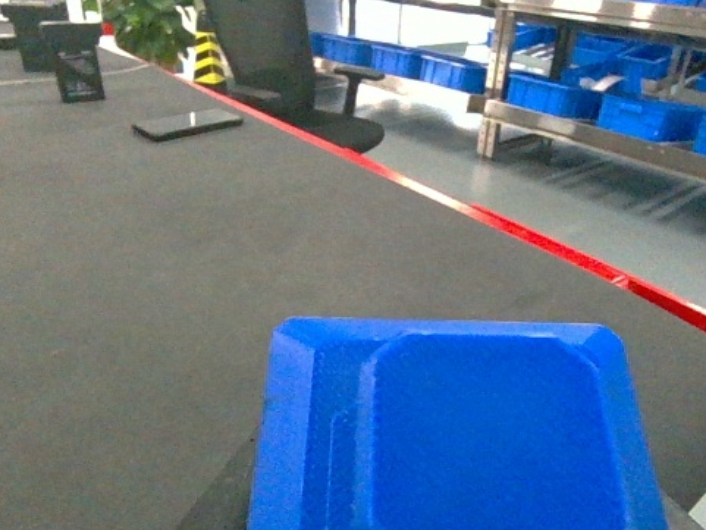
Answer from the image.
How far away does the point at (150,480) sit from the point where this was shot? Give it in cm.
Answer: 34.9 cm.
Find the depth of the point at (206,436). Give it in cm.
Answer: 38.2 cm.
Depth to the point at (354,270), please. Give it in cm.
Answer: 59.0 cm.
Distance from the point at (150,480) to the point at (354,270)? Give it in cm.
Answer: 29.6 cm.
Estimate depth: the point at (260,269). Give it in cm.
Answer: 58.8 cm.
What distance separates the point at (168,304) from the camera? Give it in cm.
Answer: 52.3 cm.
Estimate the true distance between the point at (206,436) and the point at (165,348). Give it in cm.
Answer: 10.8 cm.
